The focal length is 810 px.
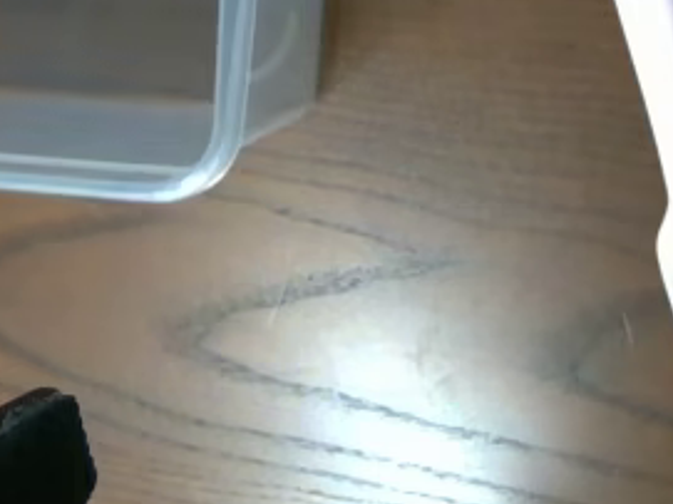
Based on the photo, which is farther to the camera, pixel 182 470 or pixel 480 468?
pixel 182 470

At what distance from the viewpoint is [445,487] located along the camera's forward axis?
30.4 centimetres

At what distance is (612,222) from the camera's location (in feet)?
0.858

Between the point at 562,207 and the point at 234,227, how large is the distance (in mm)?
118

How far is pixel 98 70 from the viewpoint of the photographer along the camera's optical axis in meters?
0.299

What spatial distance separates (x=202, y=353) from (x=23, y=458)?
229mm

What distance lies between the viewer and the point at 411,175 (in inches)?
10.93

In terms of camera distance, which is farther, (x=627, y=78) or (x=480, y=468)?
(x=480, y=468)

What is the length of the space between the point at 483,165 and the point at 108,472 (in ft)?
0.641

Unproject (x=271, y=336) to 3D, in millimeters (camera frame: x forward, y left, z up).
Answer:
(308, 22, -30)

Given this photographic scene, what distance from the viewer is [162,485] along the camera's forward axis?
13.32 inches

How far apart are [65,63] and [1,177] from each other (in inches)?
4.13

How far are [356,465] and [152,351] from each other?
89mm

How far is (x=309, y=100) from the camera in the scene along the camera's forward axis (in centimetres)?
28.0

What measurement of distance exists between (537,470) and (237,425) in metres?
0.114

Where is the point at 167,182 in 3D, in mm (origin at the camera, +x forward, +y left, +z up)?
(189, 37, 16)

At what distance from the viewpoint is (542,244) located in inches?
10.65

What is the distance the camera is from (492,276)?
278 mm

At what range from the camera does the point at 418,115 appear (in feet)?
0.890

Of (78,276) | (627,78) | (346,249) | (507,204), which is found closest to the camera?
(627,78)

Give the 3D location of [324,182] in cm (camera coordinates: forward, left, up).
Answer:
(28.7, 0.3, 2.5)

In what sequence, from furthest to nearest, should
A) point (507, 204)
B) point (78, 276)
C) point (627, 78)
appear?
point (78, 276) → point (507, 204) → point (627, 78)

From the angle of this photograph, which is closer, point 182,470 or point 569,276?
point 569,276
